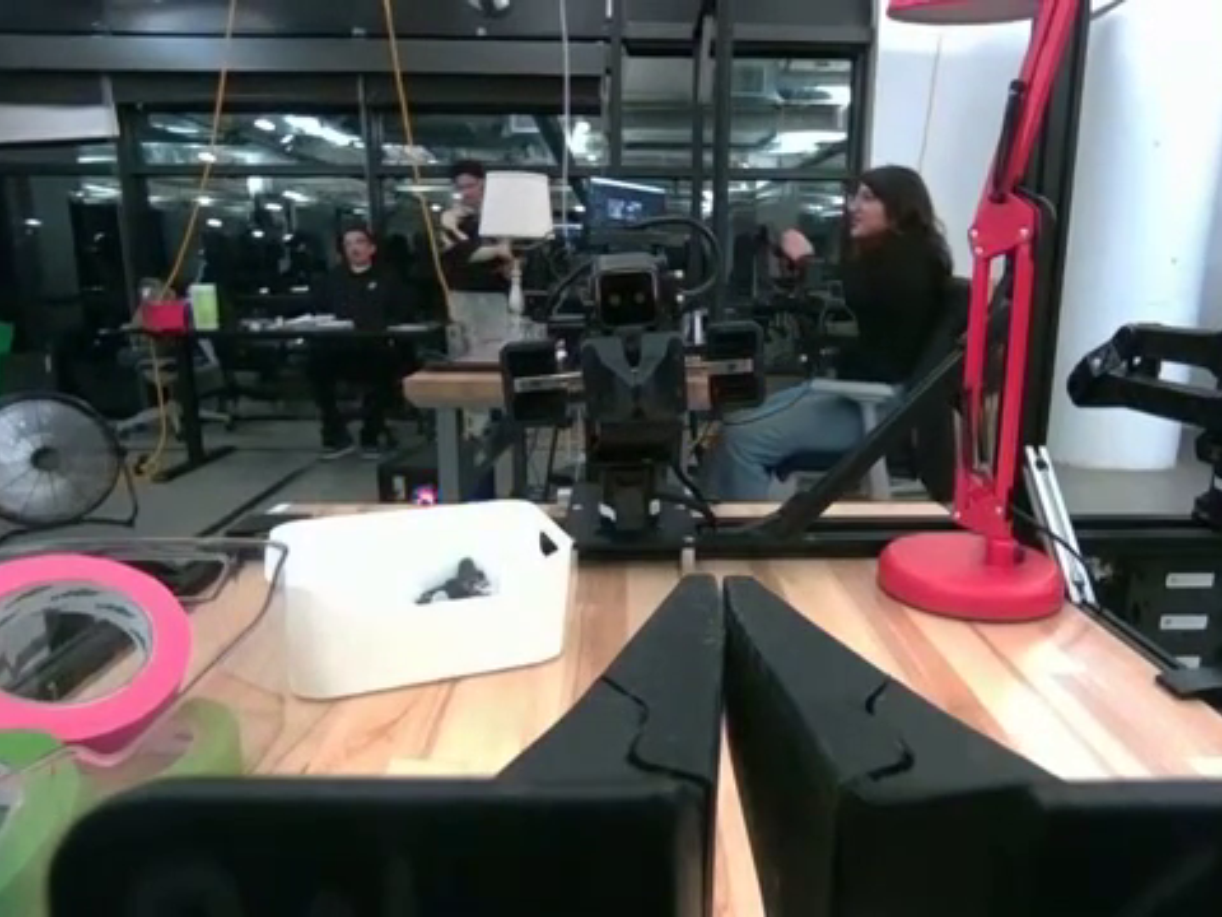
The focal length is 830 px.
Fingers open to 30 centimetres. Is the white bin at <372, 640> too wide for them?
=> no
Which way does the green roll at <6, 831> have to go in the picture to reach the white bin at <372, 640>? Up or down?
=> up
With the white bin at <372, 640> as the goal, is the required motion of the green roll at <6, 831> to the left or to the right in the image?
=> right
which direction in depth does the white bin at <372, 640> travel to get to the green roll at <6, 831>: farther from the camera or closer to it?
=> closer
